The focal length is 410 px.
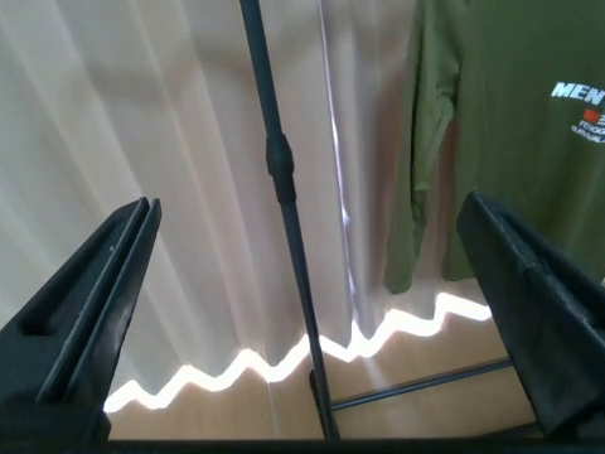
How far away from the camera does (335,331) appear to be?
114.9 cm

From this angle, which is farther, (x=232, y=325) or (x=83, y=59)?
(x=232, y=325)

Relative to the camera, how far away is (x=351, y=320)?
1.129 meters

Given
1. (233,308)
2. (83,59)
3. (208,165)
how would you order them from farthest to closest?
(233,308)
(208,165)
(83,59)

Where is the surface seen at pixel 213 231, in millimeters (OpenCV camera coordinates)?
(-190, 9, 868)

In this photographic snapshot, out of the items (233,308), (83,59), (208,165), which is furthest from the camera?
(233,308)

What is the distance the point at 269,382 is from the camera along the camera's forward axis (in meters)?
1.212

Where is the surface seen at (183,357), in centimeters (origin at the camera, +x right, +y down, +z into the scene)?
(-32.5, 35.4, 110.0)

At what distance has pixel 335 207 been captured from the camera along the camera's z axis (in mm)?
892

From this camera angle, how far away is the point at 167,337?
1043 millimetres

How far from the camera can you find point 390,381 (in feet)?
3.829

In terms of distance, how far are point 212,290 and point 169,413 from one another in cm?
48.1

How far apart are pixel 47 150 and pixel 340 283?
0.698 m

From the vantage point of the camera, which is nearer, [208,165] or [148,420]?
[208,165]

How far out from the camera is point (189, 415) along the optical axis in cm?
117.0

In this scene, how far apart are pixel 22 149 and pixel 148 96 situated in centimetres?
24.4

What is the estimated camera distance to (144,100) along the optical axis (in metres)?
0.675

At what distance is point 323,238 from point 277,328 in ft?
0.979

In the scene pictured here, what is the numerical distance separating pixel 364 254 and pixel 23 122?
2.427 ft

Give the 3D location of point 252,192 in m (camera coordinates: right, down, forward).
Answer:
(-0.101, -0.070, 0.821)

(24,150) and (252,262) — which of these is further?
(252,262)

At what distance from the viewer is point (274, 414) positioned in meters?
1.147

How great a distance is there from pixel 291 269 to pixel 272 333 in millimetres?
227
